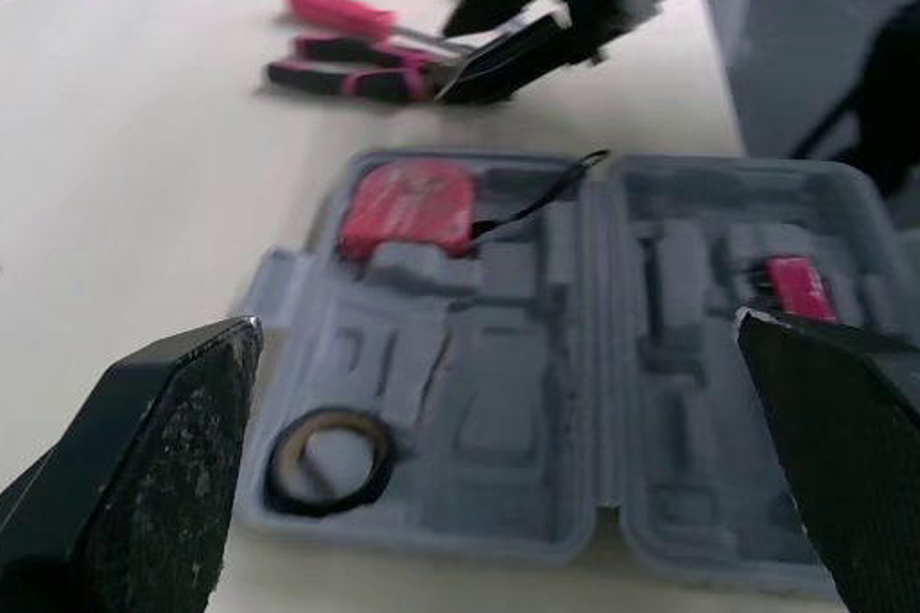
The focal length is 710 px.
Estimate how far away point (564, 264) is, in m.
0.291
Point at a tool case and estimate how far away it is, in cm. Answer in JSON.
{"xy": [555, 375], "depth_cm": 26.1}
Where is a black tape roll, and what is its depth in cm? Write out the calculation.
Location: (287, 447)
Opposite edges: (270, 453), (391, 473)
Apparent size = sqrt((391 - 270)**2 + (473 - 453)**2) = 123 px
True size ~ 4.1 cm
Depth = focal length * true size / apparent size = 710 * 4.1 / 123 = 23.7 cm
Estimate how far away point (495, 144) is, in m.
0.375
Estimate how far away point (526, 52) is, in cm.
36.6
